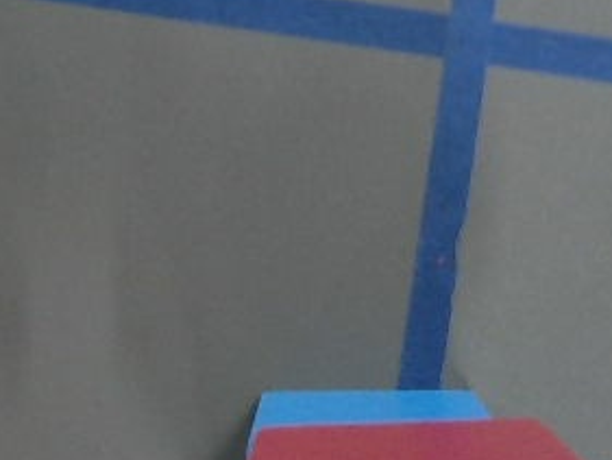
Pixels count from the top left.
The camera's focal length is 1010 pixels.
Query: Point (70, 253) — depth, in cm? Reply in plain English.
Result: Along the camera's viewing axis, point (70, 253) is 23.1 cm out.
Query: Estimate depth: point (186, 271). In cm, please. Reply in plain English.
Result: The camera sees point (186, 271) at a depth of 23.1 cm.
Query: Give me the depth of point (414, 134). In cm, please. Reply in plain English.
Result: From the viewpoint of this photo, point (414, 134) is 22.9 cm away.
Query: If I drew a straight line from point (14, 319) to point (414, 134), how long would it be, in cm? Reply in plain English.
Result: The 3D distance between point (14, 319) and point (414, 134) comes to 10.0 cm.
